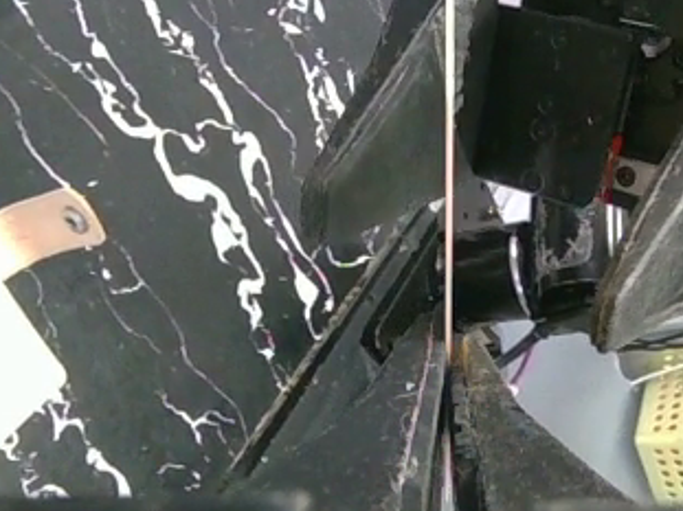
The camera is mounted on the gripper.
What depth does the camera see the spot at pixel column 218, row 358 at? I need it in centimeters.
39.3 centimeters
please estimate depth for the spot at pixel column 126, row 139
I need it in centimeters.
37.1 centimeters
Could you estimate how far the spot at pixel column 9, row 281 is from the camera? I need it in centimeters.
31.7 centimeters
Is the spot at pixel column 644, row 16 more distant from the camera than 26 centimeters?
No
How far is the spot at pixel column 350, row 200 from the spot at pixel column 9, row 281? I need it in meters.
0.175 meters
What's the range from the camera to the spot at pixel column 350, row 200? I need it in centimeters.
18.8 centimeters
